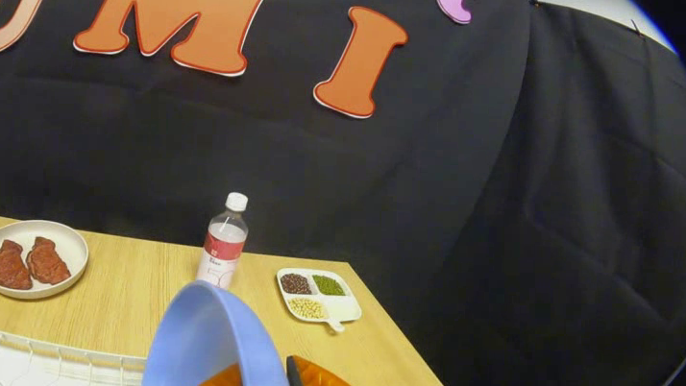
Tell me the distance between the camera and the round dish at column 32, row 259. (in cm)
About 27.6 cm.

Compute the depth of the light wooden desk at column 143, row 281 in camera coordinates. (in cm)
About 38.9 cm.

Please give distance of the light wooden desk at column 143, row 281 from the round dish at column 32, row 259. (in cm)
About 18.8 cm.

Checking: how far is the spot at pixel column 503, row 156 from the spot at pixel column 183, row 373 in cm?
About 89.8 cm.

